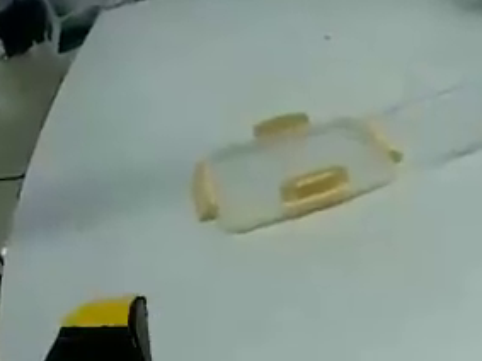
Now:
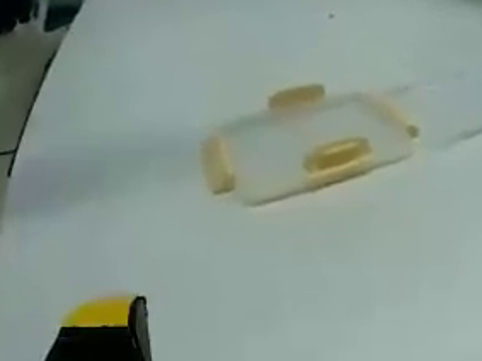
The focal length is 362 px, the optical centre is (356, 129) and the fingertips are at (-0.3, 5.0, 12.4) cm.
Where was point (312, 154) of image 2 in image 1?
[287, 185]
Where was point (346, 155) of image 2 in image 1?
[323, 185]
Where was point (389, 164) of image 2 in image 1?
[374, 189]
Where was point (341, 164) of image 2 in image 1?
[320, 193]
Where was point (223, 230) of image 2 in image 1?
[208, 256]
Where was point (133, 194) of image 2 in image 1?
[129, 220]
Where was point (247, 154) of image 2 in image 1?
[234, 182]
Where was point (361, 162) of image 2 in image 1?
[341, 190]
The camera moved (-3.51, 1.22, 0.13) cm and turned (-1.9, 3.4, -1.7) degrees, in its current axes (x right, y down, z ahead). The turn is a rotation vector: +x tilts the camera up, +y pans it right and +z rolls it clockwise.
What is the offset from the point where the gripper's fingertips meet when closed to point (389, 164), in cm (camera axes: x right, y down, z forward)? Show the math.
Same point in image 1: (374, 189)
Lens distortion: small
Corrected for the turn = (374, 189) rotated by (1.9, -3.4, 1.7) degrees = (351, 177)
Parallax in x = 351 − 389 = -38 px
Pixels from centre = 351 − 356 = -5 px
Depth = (focal length × move right − pixels from centre × move ahead) / parallax = (362 × (-3.51) − (-5) × 0.13) / (-38) = (-1270.62 − (-0.65)) / (-38) = -1269.97 / (-38) = 33.4 cm
Right of the camera = (x − centre x) × depth / focal length = (389 − 356) × 33.4 / 362 = 3.0 cm
Down from the camera = (y − centre y) × depth / focal length = (164 − 129) × 33.4 / 362 = 3.2 cm
Offset = (right, down, depth) − fingertips = (3.0, 3.2, 33.4) − (-0.3, 5.0, 12.4) = (3.3, -1.8, 21.0) cm
Between the fingers? no
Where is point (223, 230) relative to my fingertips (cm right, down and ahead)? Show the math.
Same point in image 1: (208, 256)
Lens distortion: too large to triangulate
Depth ≈ 25.8 cm
Right of the camera ≈ -10.2 cm
Down from the camera ≈ 7.8 cm
Offset = (right, down, depth) − fingertips = (-10.2, 7.8, 25.8) − (-0.3, 5.0, 12.4) = (-9.9, 2.8, 13.4) cm
Between the fingers? no
